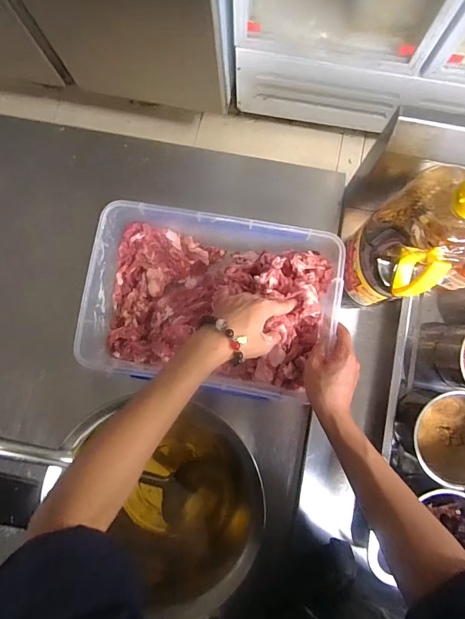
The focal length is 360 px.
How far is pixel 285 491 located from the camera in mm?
598

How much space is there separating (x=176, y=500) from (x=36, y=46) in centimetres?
154.9

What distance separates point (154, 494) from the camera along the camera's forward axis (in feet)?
1.91

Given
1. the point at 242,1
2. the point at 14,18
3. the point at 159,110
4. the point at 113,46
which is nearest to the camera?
the point at 242,1

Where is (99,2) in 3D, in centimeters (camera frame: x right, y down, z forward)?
(-46.0, -106.7, 127.2)

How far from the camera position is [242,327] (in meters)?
0.44

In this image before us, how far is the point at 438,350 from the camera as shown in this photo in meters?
0.63

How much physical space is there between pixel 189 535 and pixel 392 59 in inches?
56.63

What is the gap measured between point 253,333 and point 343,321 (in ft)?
0.88

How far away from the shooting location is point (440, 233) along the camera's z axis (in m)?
0.38

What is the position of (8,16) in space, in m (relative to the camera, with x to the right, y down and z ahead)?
(-0.741, -0.973, 1.225)

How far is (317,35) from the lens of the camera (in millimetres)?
1212

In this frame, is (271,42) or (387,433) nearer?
(387,433)

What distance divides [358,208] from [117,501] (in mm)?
574

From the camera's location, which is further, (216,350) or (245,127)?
(245,127)

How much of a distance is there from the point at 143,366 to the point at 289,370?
23.1cm

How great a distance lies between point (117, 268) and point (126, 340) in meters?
0.12

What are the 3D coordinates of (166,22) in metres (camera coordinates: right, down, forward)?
(-0.245, -1.068, 1.357)

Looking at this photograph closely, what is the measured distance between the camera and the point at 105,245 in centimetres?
56.2

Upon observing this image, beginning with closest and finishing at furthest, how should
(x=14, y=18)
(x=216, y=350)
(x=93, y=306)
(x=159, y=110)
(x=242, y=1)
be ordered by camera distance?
(x=216, y=350) < (x=93, y=306) < (x=242, y=1) < (x=14, y=18) < (x=159, y=110)

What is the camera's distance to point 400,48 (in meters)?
1.13

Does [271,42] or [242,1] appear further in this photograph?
[271,42]

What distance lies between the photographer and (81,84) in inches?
54.66
